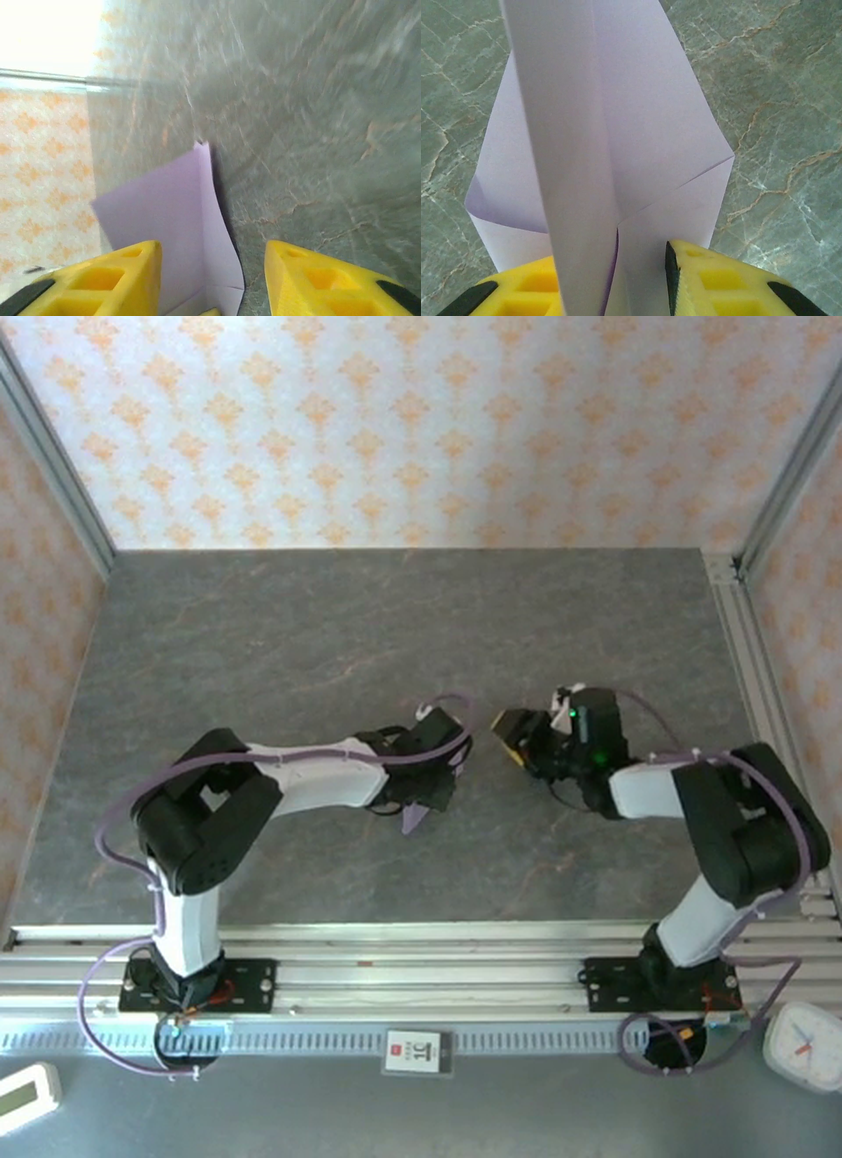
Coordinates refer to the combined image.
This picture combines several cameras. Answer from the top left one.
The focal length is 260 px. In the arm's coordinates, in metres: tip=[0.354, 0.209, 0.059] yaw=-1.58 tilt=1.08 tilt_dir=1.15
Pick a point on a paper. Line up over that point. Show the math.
Paper: at (164, 224)
Where the gripper would land: (303, 228)
Gap right in the picture ≈ -0.078 m
Gap up in the picture ≈ -0.016 m
Picture right, in the arm's axes = (cos(yaw), sin(yaw)) = (cos(-1.58), sin(-1.58)) = (-0.009, -1.000)
Picture up, in the arm's axes = (-sin(yaw), cos(yaw)) = (1.000, -0.009)
Move = gap right × picture right + gap up × picture up = -0.078 × (-0.009, -1.000) + (-0.016) × (1.000, -0.009) = (-0.015, 0.078) m
Goal = tip + move = (0.354, 0.209) + (-0.015, 0.078) = (0.339, 0.287) m
Distance to move = √((-0.015)² + 0.078²) = 0.079 m
Lined up already (within 0.02 m)? 0.079 ≥ 0.02, so no
